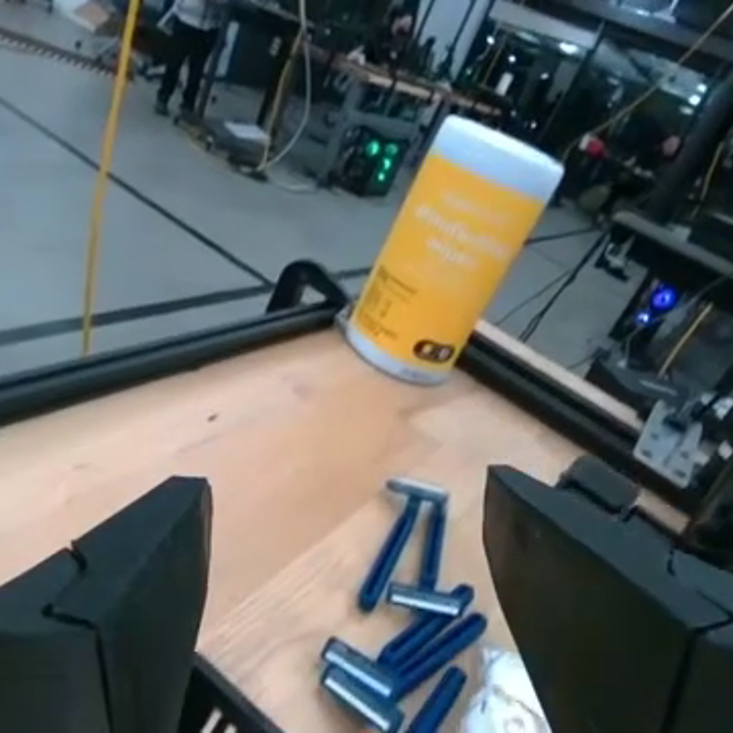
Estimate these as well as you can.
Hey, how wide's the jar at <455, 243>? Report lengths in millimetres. 101 mm
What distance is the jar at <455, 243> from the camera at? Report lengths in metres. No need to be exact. 0.53 m
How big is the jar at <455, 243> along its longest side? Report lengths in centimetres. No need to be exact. 22 cm
